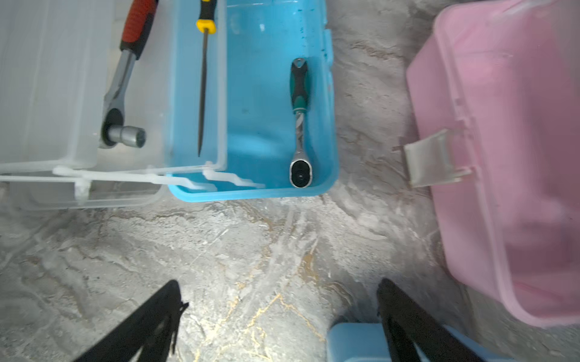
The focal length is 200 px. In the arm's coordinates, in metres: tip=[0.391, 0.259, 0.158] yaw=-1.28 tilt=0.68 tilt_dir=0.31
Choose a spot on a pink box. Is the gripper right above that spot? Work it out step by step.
Pink box: at (494, 71)
Going straight down, the gripper lands at: (284, 253)
Error right in the picture: about 0.269 m
Error up in the picture: about 0.213 m
Picture right, in the arm's axes = (cos(yaw), sin(yaw)) = (cos(-1.28), sin(-1.28)) = (0.287, -0.958)
Picture up, in the arm's axes = (-sin(yaw), cos(yaw)) = (0.958, 0.287)
Move = error right * picture right + error up * picture up = 0.269 * (0.287, -0.958) + 0.213 * (0.958, 0.287) = (0.281, -0.197) m
Goal = tip + move = (0.391, 0.259) + (0.281, -0.197) = (0.672, 0.062) m
Length of the move = sqrt(0.281^2 + (-0.197)^2) = 0.343 m
Lined up (within 0.02 m)? 0.343 >= 0.02, so no
